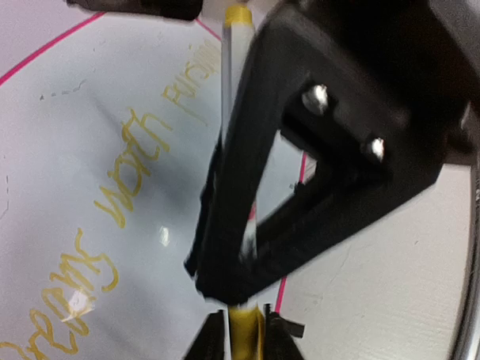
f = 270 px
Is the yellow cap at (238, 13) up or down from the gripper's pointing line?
Up.

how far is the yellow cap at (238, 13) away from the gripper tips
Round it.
0.10 metres.

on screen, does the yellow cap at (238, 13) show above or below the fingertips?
Above.

